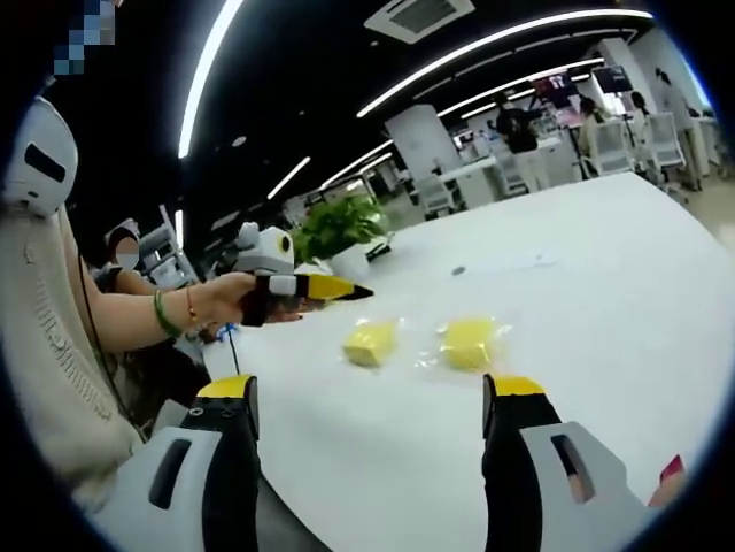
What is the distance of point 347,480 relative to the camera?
0.721 ft

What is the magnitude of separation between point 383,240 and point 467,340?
0.895 m

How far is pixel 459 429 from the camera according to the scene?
227 mm

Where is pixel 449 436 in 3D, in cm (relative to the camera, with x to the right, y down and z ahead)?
(9.3, 19.2, 22.6)

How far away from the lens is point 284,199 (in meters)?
5.476

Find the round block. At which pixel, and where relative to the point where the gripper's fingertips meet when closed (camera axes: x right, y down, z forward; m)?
[469, 342], offset (0.126, 0.041, 0.179)

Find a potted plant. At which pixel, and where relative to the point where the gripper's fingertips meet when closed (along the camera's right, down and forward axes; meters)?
(339,224), offset (-0.117, -0.222, 0.714)

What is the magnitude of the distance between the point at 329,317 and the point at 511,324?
0.532m

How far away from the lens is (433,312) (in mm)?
491

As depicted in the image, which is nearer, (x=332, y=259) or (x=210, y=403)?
(x=210, y=403)

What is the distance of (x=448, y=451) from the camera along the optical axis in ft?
0.679

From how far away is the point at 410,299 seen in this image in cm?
59.0

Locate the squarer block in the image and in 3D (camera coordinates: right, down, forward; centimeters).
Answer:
(370, 342), at (0.2, 12.7, 43.0)

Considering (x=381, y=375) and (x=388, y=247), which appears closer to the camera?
(x=381, y=375)

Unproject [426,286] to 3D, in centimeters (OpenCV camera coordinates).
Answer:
(14.5, 3.7, 60.6)

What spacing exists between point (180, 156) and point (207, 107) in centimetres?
66.2

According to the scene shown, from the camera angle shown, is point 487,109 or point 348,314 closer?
point 348,314

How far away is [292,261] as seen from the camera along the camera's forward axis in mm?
357

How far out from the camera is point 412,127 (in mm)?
5040

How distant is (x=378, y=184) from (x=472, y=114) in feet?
10.515
